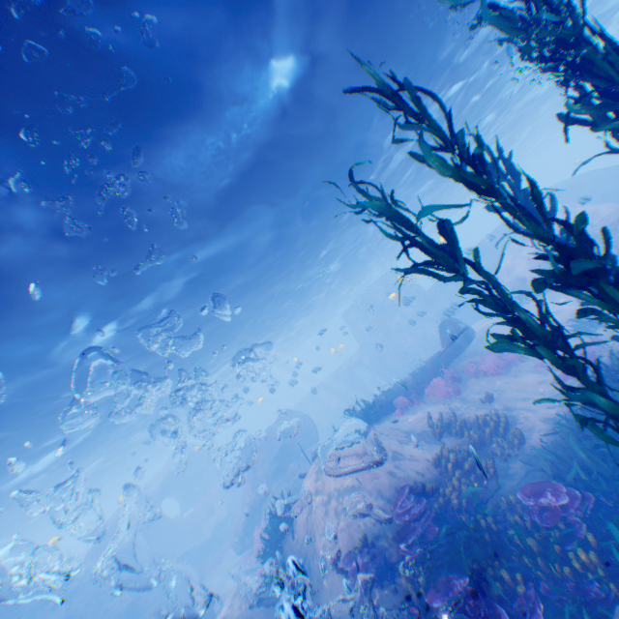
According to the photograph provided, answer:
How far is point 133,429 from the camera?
27359mm

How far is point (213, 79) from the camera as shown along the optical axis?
712 centimetres

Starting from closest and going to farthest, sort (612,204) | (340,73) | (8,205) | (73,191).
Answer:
(8,205)
(73,191)
(340,73)
(612,204)

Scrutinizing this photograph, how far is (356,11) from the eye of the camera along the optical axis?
8.10 meters

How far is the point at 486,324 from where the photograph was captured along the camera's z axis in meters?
19.0

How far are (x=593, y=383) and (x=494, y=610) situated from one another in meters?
5.57

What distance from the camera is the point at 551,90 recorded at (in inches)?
1055

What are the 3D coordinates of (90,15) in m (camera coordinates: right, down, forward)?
(-3.54, -4.75, 5.01)

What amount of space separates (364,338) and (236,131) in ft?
107

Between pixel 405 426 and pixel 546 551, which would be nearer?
pixel 546 551

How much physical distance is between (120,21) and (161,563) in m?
32.4

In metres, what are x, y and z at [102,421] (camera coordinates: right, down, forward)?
(-13.66, 7.35, 20.38)

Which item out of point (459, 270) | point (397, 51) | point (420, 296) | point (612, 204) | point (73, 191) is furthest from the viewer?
point (420, 296)

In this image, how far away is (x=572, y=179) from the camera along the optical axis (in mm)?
28016

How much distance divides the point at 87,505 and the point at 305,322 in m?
40.8

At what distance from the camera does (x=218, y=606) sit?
16.6m

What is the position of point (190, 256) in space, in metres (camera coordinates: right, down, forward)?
(-4.65, -2.05, 12.05)

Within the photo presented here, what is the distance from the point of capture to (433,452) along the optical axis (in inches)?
413

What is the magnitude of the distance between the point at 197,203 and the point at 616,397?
43.0ft

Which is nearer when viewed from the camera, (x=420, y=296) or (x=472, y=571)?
(x=472, y=571)

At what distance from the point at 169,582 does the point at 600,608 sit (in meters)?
24.9

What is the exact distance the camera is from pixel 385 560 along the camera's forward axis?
8156mm

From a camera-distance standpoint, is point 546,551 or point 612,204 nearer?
point 546,551
